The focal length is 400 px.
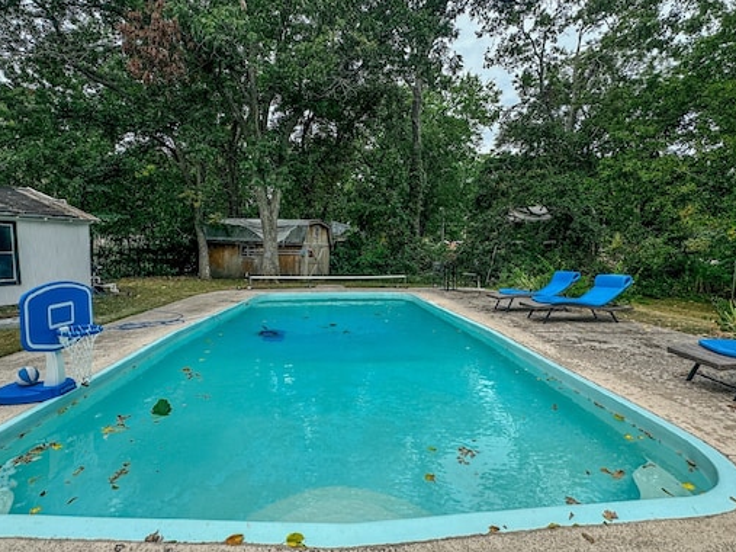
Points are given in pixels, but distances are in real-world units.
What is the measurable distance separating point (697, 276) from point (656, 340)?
21.3 feet

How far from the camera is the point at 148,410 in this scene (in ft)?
14.0

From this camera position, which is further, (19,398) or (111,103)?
(111,103)

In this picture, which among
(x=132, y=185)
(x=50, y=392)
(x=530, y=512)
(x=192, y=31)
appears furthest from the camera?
(x=132, y=185)

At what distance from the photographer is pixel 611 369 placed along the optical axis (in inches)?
190

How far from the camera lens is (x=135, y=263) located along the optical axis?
56.9 feet

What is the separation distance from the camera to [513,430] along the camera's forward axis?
4.19 metres

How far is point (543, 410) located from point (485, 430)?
809mm

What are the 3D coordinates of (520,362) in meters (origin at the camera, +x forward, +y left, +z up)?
(5.80, -2.10, -1.20)

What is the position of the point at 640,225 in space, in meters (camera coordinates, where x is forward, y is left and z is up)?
(11.94, -7.71, 1.45)

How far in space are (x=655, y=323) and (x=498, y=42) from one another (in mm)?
15131

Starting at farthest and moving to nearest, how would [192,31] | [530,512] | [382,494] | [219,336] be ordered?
[192,31] > [219,336] > [382,494] > [530,512]

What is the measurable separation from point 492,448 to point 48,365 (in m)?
4.30

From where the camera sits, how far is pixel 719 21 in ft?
39.6

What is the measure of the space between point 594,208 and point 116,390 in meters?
12.9

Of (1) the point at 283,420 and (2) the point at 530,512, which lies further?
(1) the point at 283,420

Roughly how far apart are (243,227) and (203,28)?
8402 mm

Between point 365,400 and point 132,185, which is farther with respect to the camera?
point 132,185

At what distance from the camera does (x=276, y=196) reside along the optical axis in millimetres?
15256

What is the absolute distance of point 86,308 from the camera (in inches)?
156

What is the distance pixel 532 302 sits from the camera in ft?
30.1

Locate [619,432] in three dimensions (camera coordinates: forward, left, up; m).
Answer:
(3.72, -2.18, -1.36)

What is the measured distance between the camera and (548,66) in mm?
18608
